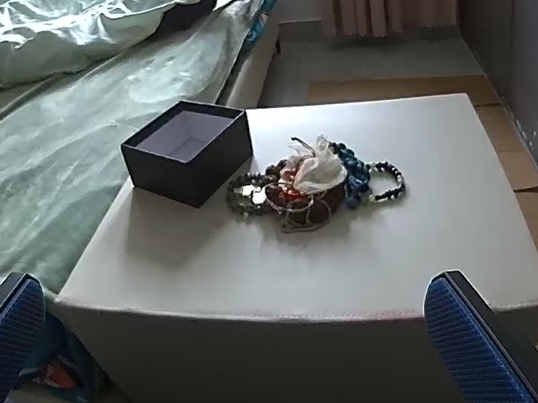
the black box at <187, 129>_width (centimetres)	14.4
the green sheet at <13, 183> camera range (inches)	23.3
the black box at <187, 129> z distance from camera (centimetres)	57.6
